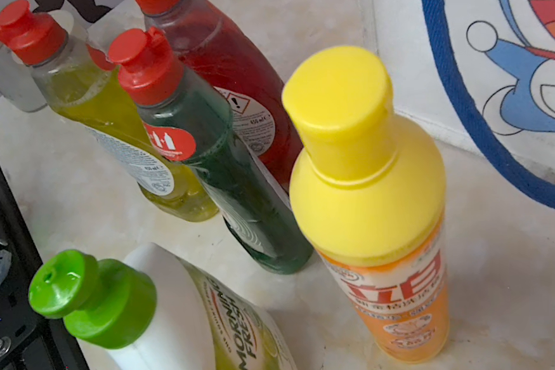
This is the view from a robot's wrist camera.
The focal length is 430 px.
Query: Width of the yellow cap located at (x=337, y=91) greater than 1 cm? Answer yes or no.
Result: Yes
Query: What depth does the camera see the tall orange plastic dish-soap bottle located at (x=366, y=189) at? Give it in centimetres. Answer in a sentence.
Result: The picture puts the tall orange plastic dish-soap bottle located at (x=366, y=189) at a depth of 12.6 cm.
